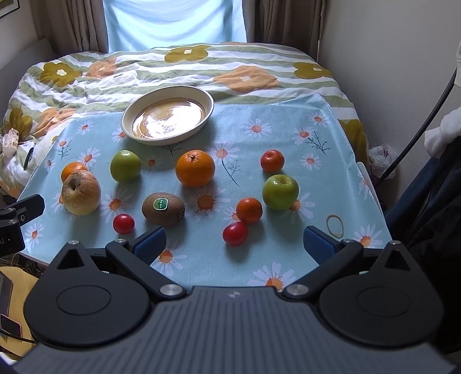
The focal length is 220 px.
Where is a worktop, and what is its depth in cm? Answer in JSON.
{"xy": [288, 129], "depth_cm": 42.6}
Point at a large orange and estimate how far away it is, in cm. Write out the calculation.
Position in the image: (196, 168)
Edge pixels: (175, 168), (215, 168)
Span in pixels = 215 − 175 = 40 px
True span ≈ 6.0 cm
Distance = focal length × true span / span in pixels = 220 × 6.0 / 40 = 33.0 cm
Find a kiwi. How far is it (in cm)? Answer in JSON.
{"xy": [163, 209], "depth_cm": 27.4}
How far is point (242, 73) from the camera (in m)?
0.930
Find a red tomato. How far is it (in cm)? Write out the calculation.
Position in the image: (235, 234)
Edge pixels: (226, 243), (245, 224)
Span in pixels = √((245 − 226)² + (243 − 224)²) = 27 px
True span ≈ 3.5 cm
Distance = focal length × true span / span in pixels = 220 × 3.5 / 27 = 28.5 cm
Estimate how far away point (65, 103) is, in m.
0.863
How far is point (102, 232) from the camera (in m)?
0.284
